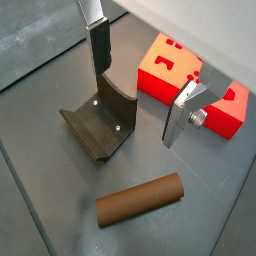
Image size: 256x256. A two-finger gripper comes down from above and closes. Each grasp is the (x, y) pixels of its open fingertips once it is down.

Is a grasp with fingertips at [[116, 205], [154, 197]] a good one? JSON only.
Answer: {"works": false, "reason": "too_narrow"}

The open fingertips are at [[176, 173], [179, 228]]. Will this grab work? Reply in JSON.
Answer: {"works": false, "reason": "off_balance"}

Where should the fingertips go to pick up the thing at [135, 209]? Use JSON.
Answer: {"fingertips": [[135, 180], [144, 221]]}

